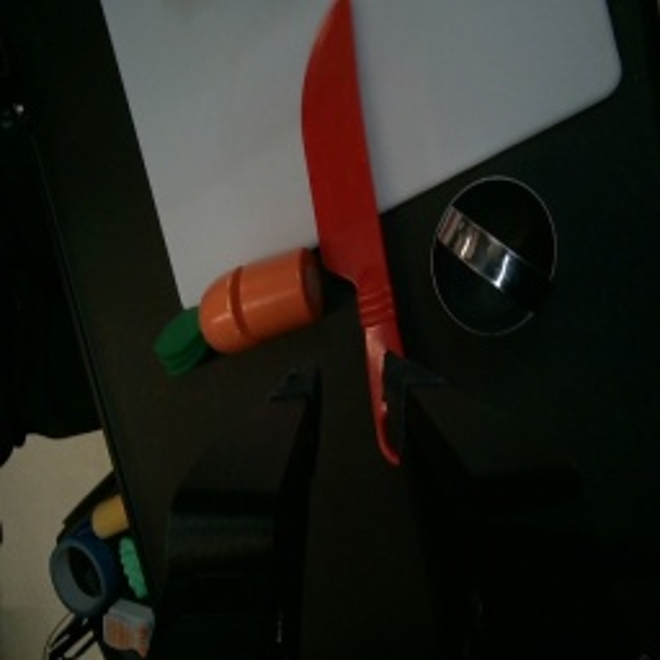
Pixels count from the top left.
Which is farther out, point 627,462 or point 70,351?
point 70,351

camera to point 354,331 distance pls
Measure in cm. Leave out the unit.
24.2

Depth to point 364,563, please. Measure in cm. Leave out the unit.
25.8

Is point 166,336 in excess of 50 centimetres from the lens? (Y/N)
N

From this vantage point, how far off is point 524,171 in cm? Leave out the unit.
20.2

Tell me the distance from the viewpoint to point 148,344. Measure in cm. Leave out the unit.
30.1

Between point 166,336 and point 70,351, how far is it in cm? Leave out the unit.
40.4

